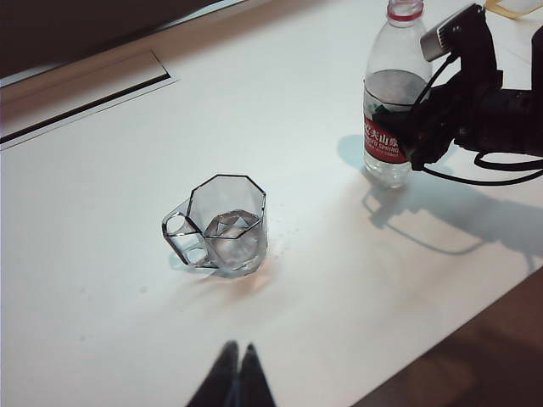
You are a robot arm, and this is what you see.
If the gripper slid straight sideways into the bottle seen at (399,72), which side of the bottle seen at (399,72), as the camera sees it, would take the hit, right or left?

left

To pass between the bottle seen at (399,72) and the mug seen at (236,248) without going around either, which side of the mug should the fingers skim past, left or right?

right

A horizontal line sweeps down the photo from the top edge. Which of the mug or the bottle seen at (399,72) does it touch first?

the bottle

